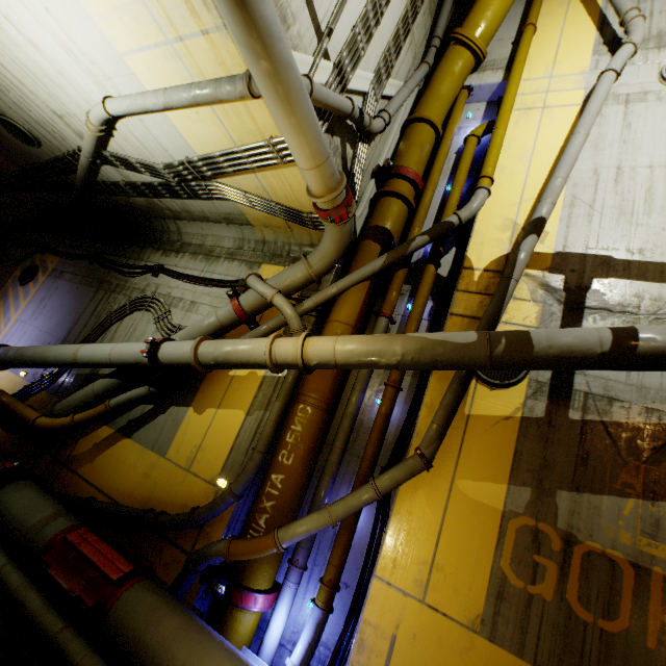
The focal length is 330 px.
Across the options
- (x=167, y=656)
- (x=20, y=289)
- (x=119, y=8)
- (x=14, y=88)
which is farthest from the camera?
(x=20, y=289)

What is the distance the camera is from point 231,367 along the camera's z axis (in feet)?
17.9

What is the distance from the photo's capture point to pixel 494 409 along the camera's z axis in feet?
15.8

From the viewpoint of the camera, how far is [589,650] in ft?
11.7

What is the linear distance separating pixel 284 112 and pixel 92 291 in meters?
8.56

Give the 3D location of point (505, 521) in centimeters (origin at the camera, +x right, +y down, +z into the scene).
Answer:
(219, 241, 424)

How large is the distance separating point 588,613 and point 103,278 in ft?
39.7

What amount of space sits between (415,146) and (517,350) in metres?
5.46

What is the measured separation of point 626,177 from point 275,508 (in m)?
7.88

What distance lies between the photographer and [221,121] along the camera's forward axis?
515cm

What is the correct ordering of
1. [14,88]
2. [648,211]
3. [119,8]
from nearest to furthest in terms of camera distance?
[119,8] → [648,211] → [14,88]

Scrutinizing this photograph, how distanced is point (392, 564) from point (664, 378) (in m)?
4.30

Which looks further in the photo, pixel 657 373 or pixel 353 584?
pixel 353 584

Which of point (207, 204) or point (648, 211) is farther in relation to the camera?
point (207, 204)

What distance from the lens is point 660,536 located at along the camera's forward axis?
3.73 m

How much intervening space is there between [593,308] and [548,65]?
6032 mm

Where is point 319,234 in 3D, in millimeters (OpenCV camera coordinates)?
(-273, -2064, 6988)

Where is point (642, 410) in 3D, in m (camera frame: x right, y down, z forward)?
(3.95, 0.99, 4.25)

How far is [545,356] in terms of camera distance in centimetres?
381

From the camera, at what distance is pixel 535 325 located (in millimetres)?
5117

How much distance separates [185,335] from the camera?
650 centimetres

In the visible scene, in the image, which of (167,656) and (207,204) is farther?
(207,204)

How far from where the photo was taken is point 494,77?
7680mm
